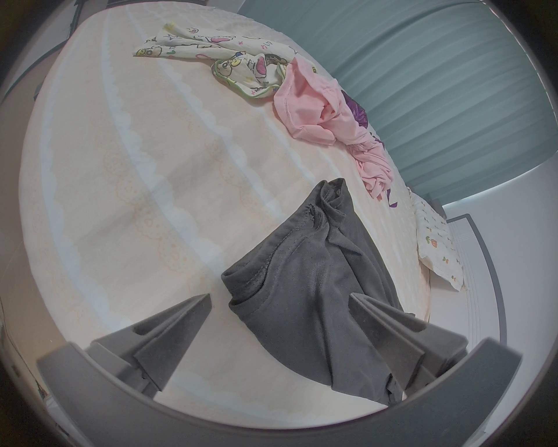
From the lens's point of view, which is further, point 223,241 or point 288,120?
point 288,120

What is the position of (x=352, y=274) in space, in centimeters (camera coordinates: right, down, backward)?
(9.4, 6.4, -17.4)

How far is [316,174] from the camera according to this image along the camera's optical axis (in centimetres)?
20.5

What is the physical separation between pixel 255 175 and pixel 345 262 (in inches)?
5.71

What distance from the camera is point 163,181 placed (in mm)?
94

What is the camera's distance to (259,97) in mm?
165

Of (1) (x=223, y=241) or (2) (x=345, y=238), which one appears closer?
(1) (x=223, y=241)

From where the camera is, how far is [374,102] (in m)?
0.92

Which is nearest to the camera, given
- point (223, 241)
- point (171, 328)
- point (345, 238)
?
point (171, 328)

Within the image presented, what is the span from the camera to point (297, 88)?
19.8 centimetres

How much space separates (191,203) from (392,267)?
409 millimetres

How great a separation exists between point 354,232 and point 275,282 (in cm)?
14.1

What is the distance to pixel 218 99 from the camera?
143mm

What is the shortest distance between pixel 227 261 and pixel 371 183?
13.40 inches

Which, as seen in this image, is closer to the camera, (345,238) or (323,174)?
(345,238)

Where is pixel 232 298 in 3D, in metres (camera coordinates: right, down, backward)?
(-0.034, 0.055, -0.101)

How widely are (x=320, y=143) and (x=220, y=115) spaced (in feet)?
0.57

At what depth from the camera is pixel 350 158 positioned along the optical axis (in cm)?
31.4

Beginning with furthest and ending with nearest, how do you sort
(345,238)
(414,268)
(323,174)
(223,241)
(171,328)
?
(414,268), (323,174), (345,238), (223,241), (171,328)

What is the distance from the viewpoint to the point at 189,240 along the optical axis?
97 millimetres

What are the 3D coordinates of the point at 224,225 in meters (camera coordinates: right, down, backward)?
(-0.043, 0.002, -0.115)

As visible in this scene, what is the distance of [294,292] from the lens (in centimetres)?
12.4
